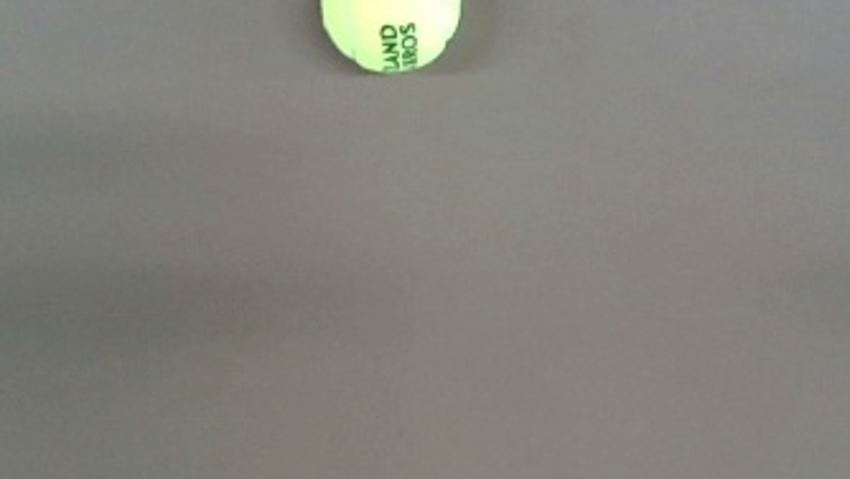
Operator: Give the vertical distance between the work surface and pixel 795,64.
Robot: Its height is 0.000 metres.
